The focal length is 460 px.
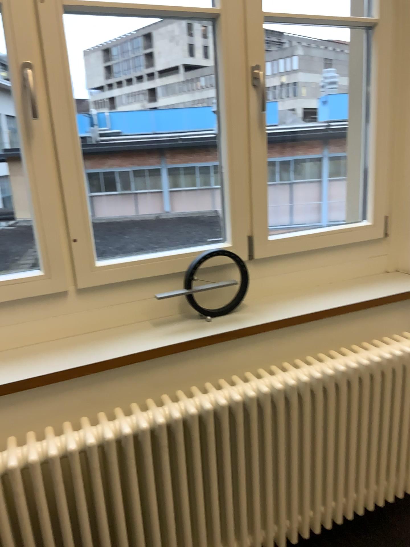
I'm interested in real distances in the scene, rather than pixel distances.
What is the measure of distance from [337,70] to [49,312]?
164 cm

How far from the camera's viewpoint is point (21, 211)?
2693 mm

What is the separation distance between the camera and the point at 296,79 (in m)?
2.36

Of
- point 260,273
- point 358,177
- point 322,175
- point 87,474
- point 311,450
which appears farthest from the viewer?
point 322,175

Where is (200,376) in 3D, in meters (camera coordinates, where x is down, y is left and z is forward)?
(0.34, 0.01, 1.42)

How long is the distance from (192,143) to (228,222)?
6.88 feet

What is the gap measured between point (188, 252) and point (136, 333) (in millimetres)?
313

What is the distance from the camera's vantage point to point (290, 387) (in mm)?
1380

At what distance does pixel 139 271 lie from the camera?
148cm

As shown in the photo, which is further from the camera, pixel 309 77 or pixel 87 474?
pixel 309 77

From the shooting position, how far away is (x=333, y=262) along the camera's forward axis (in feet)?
5.89

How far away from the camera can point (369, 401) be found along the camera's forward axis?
1518 mm

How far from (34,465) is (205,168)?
9.11 feet

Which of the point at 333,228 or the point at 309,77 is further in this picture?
the point at 309,77

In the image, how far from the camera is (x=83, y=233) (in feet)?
4.48

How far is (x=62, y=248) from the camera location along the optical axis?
1.36m

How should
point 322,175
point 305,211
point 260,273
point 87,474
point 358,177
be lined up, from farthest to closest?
1. point 305,211
2. point 322,175
3. point 358,177
4. point 260,273
5. point 87,474

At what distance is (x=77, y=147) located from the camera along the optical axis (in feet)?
4.35

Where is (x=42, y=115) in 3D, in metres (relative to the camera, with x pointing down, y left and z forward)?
(-0.41, 0.44, 1.24)

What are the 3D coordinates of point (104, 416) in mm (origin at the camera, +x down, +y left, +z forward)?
(406, 271, 1243)

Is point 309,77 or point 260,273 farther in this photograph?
point 309,77

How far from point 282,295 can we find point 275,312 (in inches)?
7.7

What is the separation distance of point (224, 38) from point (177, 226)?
8.96 ft
